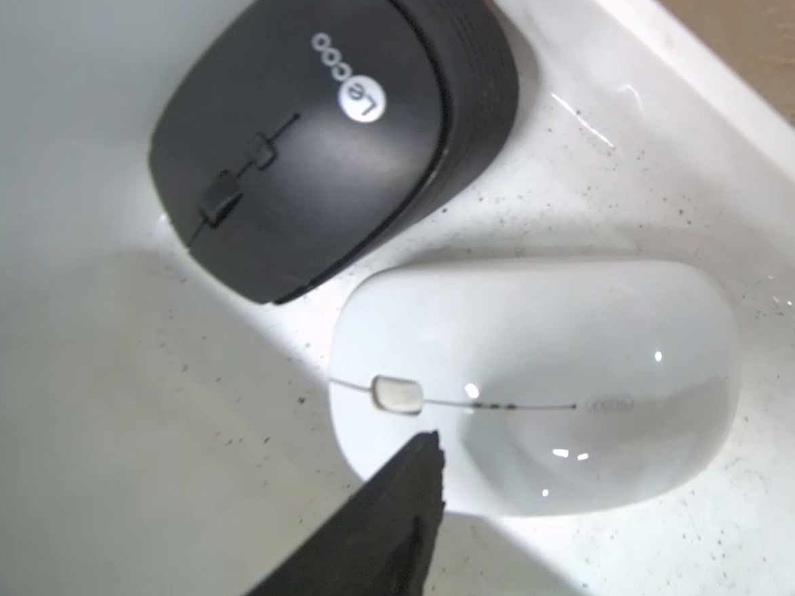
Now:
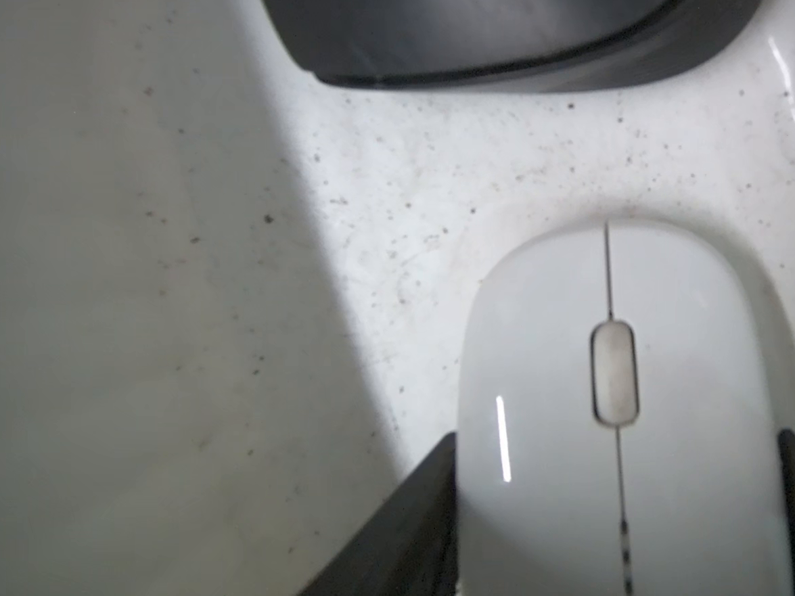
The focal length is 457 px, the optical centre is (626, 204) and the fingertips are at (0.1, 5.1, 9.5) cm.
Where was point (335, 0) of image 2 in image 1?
[254, 255]
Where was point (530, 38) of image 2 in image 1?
[381, 203]
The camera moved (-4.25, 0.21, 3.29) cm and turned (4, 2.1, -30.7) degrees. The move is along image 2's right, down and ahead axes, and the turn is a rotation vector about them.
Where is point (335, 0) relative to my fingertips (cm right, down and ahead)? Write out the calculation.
Same point in image 1: (254, 255)
Lens distortion: small
Without the rotation = (254, 255) rotated by (-4, -2.1, 30.7) degrees = (247, 80)
Parallax in x = 247 − 335 = -88 px
Pixels from centre = 247 − 626 = -379 px
Depth = (focal length × move right − pixels from centre × move ahead) / parallax = (457 × (-4.25) − (-379) × 3.29) / (-88) = (-1942.25 − (-1246.91)) / (-88) = -695.34 / (-88) = 7.9 cm
Right of the camera ≈ -5.0 cm
Down from the camera ≈ -3.3 cm
Offset = (right, down, depth) − fingertips = (-5.0, -3.3, 7.9) − (0.1, 5.1, 9.5) = (-5.1, -8.4, -1.6) cm
Between the fingers? no
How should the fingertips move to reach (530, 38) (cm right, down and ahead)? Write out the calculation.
Same point in image 1: (381, 203)
Lens distortion: small
Without the rotation = (381, 203) rotated by (-4, -2.1, 30.7) degrees = (389, 103)
Parallax in x = 389 − 530 = -141 px
Pixels from centre = 389 − 626 = -237 px
Depth = (focal length × move right − pixels from centre × move ahead) / parallax = (457 × (-4.25) − (-237) × 3.29) / (-141) = (-1942.25 − (-779.73)) / (-141) = -1162.52 / (-141) = 8.2 cm
Right of the camera ≈ -1.7 cm
Down from the camera ≈ -2.8 cm
Offset = (right, down, depth) − fingertips = (-1.7, -2.8, 8.2) − (0.1, 5.1, 9.5) = (-1.8, -7.9, -1.3) cm
Between the fingers? no
